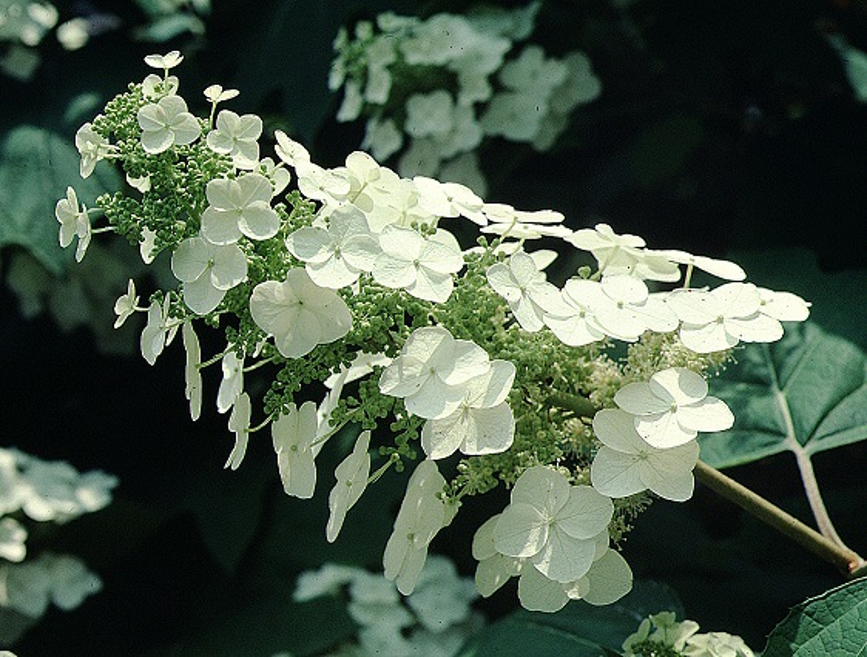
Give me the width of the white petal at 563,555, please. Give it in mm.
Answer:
approx. 17 millimeters
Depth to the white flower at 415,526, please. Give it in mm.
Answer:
approx. 513 millimeters
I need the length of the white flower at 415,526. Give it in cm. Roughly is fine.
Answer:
approx. 4 centimeters
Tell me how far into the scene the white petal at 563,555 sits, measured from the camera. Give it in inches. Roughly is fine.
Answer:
approx. 19 inches
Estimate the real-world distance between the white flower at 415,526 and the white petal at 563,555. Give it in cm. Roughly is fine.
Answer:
approx. 5 centimeters
